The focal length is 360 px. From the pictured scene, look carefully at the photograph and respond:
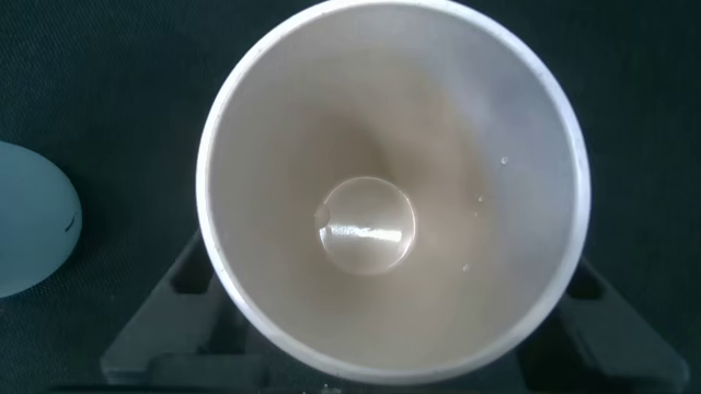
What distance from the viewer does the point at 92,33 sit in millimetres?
175

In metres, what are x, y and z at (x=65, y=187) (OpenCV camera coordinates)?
(-0.128, -0.006, 0.160)

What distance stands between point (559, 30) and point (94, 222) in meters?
0.252

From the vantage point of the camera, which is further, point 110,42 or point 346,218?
point 110,42

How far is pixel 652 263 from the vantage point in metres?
0.175

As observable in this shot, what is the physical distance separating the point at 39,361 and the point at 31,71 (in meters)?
0.139

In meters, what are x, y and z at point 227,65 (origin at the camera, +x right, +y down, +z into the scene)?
(-0.060, -0.068, 0.177)

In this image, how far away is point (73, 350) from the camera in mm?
165

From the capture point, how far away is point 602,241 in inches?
6.91

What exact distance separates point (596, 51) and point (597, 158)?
0.056 metres

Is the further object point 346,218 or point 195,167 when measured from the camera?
point 195,167

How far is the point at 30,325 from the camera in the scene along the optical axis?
165mm

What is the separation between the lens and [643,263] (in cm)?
17.5

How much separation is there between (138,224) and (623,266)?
9.41 inches

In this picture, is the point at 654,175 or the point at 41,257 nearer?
the point at 41,257

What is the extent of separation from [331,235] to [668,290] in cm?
17.1

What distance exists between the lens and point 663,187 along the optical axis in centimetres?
17.9

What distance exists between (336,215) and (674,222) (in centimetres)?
17.2

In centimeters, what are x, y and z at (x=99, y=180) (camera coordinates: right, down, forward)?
(-12.1, -1.0, 17.1)

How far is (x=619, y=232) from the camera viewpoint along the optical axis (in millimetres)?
176

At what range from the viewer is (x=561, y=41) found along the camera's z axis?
0.598 ft
